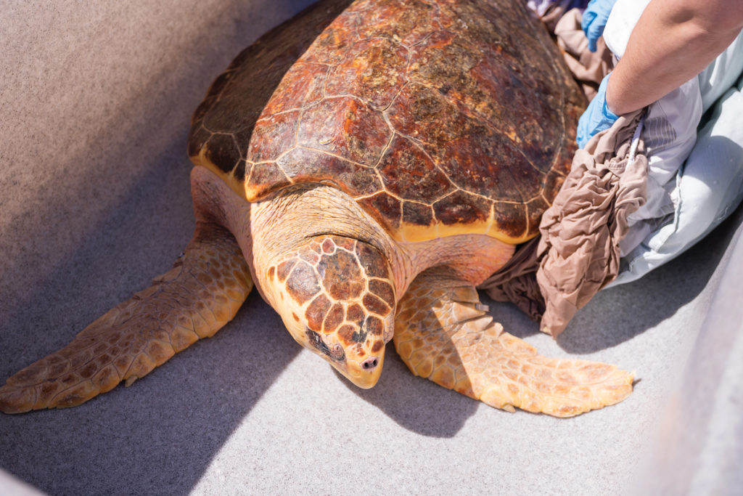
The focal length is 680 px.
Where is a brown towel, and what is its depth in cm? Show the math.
Pixel: (578, 231)
Edge pixels: (531, 314), (641, 111)
Size in the image = √((641 − 531)² + (314 − 111)²) = 231 px
True size ≈ 30.8 cm
Depth = focal length × true size / size in the image = 680 × 30.8 / 231 = 90.7 cm
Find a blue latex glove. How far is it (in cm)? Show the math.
Pixel: (595, 116)
Edge pixels: (582, 147), (611, 72)
Size in the image = √((611 − 582)² + (147 − 72)²) = 80 px
True size ≈ 11.0 cm
Depth = focal length × true size / size in the image = 680 × 11.0 / 80 = 93.5 cm
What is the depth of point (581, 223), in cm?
89.4
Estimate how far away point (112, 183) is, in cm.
109.0
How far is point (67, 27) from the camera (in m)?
0.94
